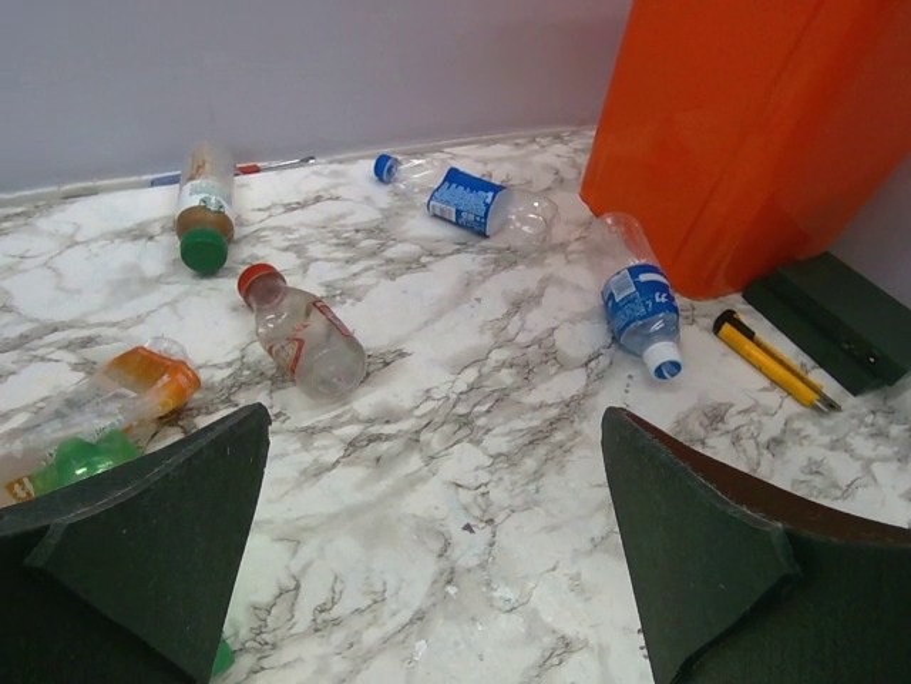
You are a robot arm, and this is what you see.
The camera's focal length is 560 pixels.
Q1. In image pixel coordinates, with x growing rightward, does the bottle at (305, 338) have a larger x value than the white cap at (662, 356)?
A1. no

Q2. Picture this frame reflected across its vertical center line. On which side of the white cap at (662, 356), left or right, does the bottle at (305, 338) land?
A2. right

